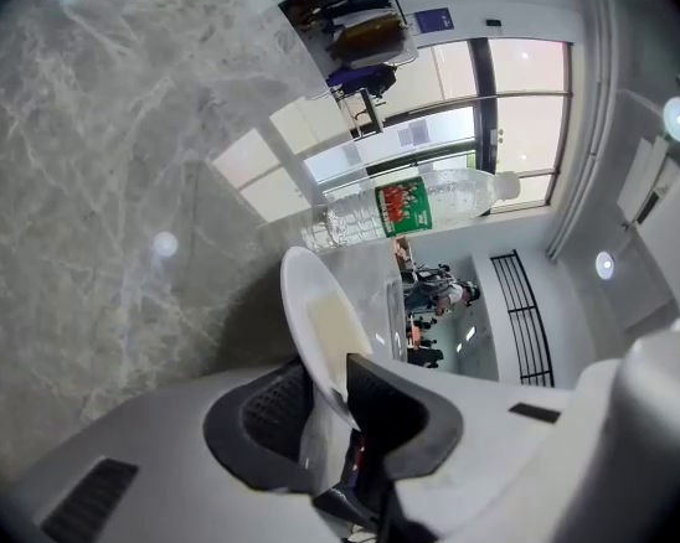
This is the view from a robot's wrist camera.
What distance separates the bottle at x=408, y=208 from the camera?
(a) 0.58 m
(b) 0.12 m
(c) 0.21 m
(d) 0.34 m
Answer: (c)
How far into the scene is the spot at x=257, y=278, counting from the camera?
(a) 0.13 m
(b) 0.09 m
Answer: (a)
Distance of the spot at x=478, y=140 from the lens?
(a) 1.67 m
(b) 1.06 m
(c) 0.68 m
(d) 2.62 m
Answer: (d)
